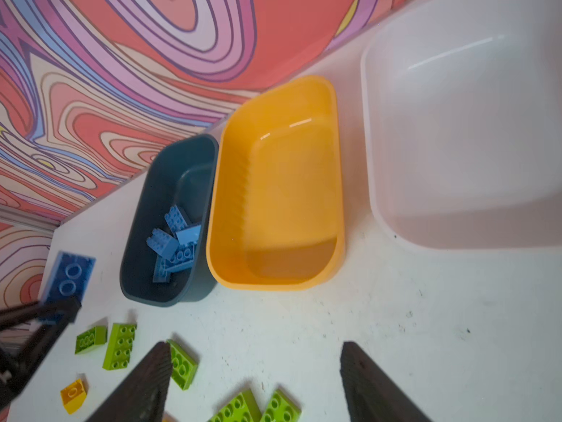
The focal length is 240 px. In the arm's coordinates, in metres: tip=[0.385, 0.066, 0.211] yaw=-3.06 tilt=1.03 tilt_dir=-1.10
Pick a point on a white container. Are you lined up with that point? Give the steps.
White container: pixel (489, 77)
Going straight down, the gripper lands at: (352, 346)
Gap right in the image ≈ 0.181 m
Gap up in the image ≈ 0.234 m
Image right, in the arm's axes = (cos(yaw), sin(yaw)) = (cos(-3.06), sin(-3.06)) = (-0.997, -0.082)
Image up, in the arm's axes = (-sin(yaw), cos(yaw)) = (0.082, -0.997)
Move = gap right × image right + gap up × image up = 0.181 × (-0.997, -0.082) + 0.234 × (0.082, -0.997) = (-0.161, -0.248) m
New position = tip + move = (0.385, 0.066) + (-0.161, -0.248) = (0.224, -0.182) m
Length of the move = √((-0.161)² + (-0.248)²) = 0.296 m
Lined up (within 0.02 m)? 0.296 ≥ 0.02, so no
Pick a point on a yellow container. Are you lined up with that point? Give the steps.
Yellow container: pixel (277, 243)
Going straight down, the gripper lands at: (352, 346)
Gap right in the image ≈ -0.073 m
Gap up in the image ≈ 0.114 m
Image right, in the arm's axes = (cos(yaw), sin(yaw)) = (cos(-3.06), sin(-3.06)) = (-0.997, -0.082)
Image up, in the arm's axes = (-sin(yaw), cos(yaw)) = (0.082, -0.997)
Move = gap right × image right + gap up × image up = -0.073 × (-0.997, -0.082) + 0.114 × (0.082, -0.997) = (0.082, -0.108) m
New position = tip + move = (0.385, 0.066) + (0.082, -0.108) = (0.467, -0.042) m
Length of the move = √(0.082² + (-0.108)²) = 0.136 m
Lined up (within 0.02 m)? 0.136 ≥ 0.02, so no
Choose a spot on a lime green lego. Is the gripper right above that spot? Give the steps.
Lime green lego: pixel (122, 334)
Going straight down, the gripper lands at: (352, 346)
Gap right in the image ≈ -0.356 m
Gap up in the image ≈ 0.018 m
Image right, in the arm's axes = (cos(yaw), sin(yaw)) = (cos(-3.06), sin(-3.06)) = (-0.997, -0.082)
Image up, in the arm's axes = (-sin(yaw), cos(yaw)) = (0.082, -0.997)
Move = gap right × image right + gap up × image up = -0.356 × (-0.997, -0.082) + 0.018 × (0.082, -0.997) = (0.356, 0.011) m
New position = tip + move = (0.385, 0.066) + (0.356, 0.011) = (0.741, 0.077) m
Length of the move = √(0.356² + 0.011²) = 0.356 m
Lined up (within 0.02 m)? 0.356 ≥ 0.02, so no
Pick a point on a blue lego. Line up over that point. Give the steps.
Blue lego: pixel (161, 242)
Going straight down, the gripper lands at: (352, 346)
Gap right in the image ≈ -0.257 m
Gap up in the image ≈ 0.140 m
Image right, in the arm's axes = (cos(yaw), sin(yaw)) = (cos(-3.06), sin(-3.06)) = (-0.997, -0.082)
Image up, in the arm's axes = (-sin(yaw), cos(yaw)) = (0.082, -0.997)
Move = gap right × image right + gap up × image up = -0.257 × (-0.997, -0.082) + 0.140 × (0.082, -0.997) = (0.268, -0.119) m
New position = tip + move = (0.385, 0.066) + (0.268, -0.119) = (0.653, -0.053) m
Length of the move = √(0.268² + (-0.119)²) = 0.293 m
Lined up already (within 0.02 m)? 0.293 ≥ 0.02, so no
